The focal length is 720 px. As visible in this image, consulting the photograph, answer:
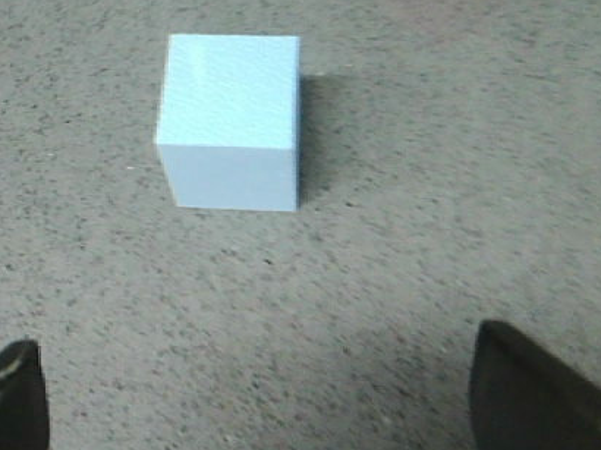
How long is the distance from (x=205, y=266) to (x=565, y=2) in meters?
0.248

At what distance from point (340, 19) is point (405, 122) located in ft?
0.251

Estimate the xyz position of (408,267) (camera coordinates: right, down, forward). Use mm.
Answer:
(50, 20, 344)

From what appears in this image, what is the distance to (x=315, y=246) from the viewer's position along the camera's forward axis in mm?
349

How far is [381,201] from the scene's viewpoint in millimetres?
359

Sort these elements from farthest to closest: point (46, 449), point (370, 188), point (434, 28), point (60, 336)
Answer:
point (434, 28)
point (370, 188)
point (60, 336)
point (46, 449)

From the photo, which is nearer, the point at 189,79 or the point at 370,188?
the point at 189,79

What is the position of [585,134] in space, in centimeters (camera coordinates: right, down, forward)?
(14.2, -4.6, 37.2)

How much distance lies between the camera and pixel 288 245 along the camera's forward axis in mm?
350

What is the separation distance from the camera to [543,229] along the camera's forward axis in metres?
0.351

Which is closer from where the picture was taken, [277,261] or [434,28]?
[277,261]

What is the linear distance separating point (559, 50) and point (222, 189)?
19.9cm

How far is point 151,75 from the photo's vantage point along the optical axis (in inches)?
15.53

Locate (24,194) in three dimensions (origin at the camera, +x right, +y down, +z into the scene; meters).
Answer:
(-0.142, -0.016, 0.364)

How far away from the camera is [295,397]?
1.048ft

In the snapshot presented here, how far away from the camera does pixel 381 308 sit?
1.102 feet

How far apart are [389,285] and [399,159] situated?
68 mm

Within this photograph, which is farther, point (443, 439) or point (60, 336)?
point (60, 336)

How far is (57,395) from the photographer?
321 mm

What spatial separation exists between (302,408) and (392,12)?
0.225m

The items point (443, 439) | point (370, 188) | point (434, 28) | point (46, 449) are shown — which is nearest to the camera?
point (46, 449)

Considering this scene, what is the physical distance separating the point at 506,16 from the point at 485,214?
124 mm

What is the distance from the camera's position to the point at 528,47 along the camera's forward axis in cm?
39.6
